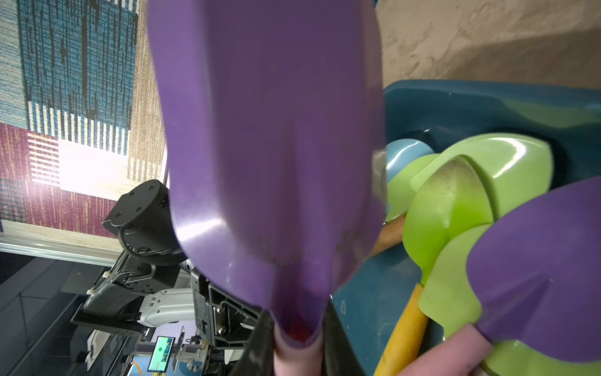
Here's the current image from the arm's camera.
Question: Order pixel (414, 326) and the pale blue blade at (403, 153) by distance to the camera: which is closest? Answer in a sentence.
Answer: From the camera's viewpoint, the closer of pixel (414, 326) and the pale blue blade at (403, 153) is pixel (414, 326).

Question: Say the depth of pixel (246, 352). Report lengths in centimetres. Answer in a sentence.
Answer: The z-distance from the camera to pixel (246, 352) is 6.3 centimetres.

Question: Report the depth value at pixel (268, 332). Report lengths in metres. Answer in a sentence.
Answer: The range from the camera to pixel (268, 332) is 0.070 metres.

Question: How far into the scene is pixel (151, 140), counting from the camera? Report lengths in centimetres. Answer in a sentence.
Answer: The camera is separated from pixel (151, 140) by 58.5 centimetres.

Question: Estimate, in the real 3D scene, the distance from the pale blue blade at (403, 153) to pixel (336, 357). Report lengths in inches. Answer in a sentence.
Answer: The distance separating the pale blue blade at (403, 153) and pixel (336, 357) is roughly 9.0 inches.

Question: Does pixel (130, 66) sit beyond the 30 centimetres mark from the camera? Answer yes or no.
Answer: yes

